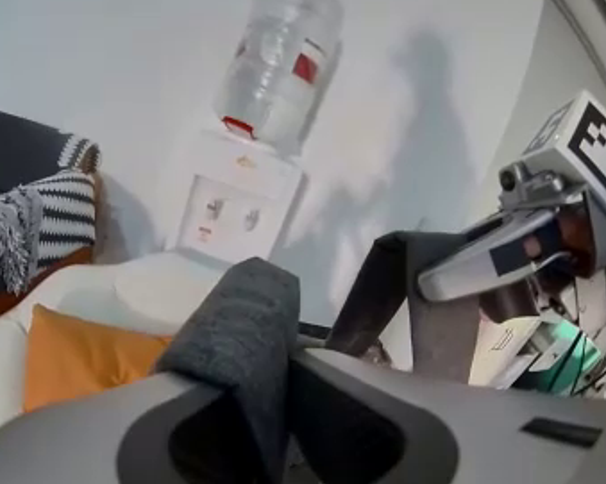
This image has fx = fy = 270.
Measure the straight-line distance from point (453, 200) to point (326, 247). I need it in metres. 0.653 m
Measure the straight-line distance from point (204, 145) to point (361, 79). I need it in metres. 0.650 m
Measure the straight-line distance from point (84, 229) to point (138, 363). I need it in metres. 0.525 m
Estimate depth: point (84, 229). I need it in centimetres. 67.7 cm
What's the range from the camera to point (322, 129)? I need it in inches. 36.8 in
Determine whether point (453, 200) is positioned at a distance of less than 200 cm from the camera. Yes
